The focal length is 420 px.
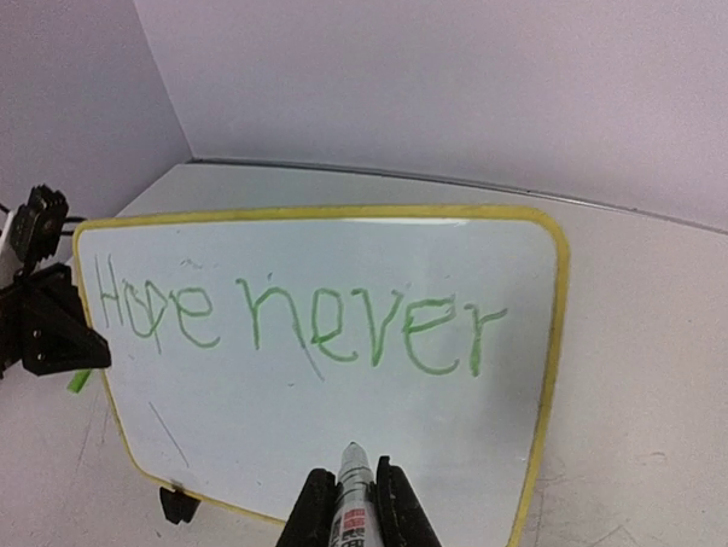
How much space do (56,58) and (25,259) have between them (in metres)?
0.540

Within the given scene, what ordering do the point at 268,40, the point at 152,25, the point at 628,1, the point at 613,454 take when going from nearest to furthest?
1. the point at 613,454
2. the point at 628,1
3. the point at 268,40
4. the point at 152,25

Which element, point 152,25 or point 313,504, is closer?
point 313,504

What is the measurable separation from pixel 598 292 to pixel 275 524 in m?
0.361

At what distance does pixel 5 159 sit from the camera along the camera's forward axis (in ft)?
1.578

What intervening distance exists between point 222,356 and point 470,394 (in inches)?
5.39

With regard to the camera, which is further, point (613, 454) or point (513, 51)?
point (513, 51)

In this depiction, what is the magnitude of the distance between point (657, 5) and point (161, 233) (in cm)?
51.6

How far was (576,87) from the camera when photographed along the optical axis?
0.425 metres

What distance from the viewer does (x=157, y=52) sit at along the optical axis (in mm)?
687

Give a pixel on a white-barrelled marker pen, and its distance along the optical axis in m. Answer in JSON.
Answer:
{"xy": [353, 533], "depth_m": 0.064}

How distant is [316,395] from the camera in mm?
213

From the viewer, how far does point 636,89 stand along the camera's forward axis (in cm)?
38.5

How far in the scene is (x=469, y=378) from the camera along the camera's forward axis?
7.27 inches

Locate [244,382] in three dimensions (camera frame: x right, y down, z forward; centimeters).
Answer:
(-6.8, 6.2, 22.6)

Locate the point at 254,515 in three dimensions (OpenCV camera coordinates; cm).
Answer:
(-7.7, 17.1, 25.3)

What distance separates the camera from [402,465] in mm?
210

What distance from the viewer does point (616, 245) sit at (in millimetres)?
414
